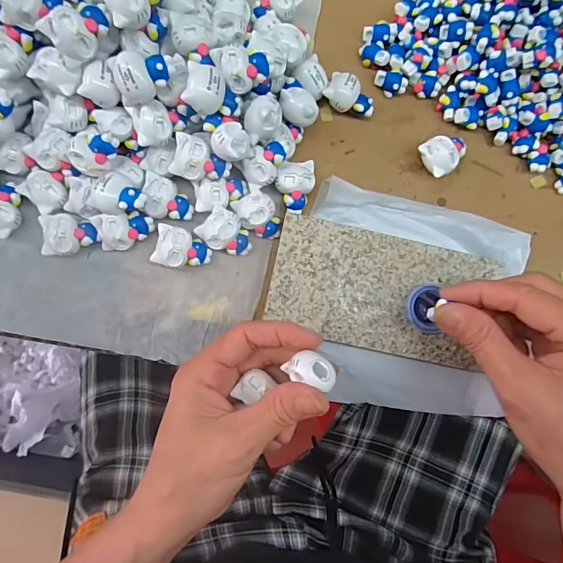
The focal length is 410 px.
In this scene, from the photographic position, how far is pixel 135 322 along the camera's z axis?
268 millimetres

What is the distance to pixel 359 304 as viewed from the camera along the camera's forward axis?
26.2 cm

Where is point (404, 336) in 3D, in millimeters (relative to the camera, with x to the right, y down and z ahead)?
(78, 35, 262)

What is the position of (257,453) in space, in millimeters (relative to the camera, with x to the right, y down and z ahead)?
(-12, 85, 205)

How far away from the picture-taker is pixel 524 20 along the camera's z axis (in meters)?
0.276

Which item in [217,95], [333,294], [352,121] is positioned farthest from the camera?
[352,121]

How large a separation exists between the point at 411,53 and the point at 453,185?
3.76 inches

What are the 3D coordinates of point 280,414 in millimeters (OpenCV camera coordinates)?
(0, 66, 206)

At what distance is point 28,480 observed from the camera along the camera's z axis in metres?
0.886

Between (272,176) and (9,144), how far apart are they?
0.531 feet

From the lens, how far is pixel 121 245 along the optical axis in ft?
0.869

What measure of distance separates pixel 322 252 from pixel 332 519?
0.851 ft

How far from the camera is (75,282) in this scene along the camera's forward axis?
0.885ft

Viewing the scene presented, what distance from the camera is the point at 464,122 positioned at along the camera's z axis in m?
0.289

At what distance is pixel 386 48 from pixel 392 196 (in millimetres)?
107

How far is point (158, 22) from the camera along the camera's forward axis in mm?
235

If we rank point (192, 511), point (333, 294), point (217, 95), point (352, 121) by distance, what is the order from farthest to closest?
point (352, 121) → point (333, 294) → point (217, 95) → point (192, 511)

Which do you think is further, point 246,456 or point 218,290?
point 218,290

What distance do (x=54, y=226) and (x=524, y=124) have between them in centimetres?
31.9

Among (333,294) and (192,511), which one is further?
(333,294)

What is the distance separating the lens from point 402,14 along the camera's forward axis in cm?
29.1

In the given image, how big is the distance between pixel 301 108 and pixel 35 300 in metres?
0.208
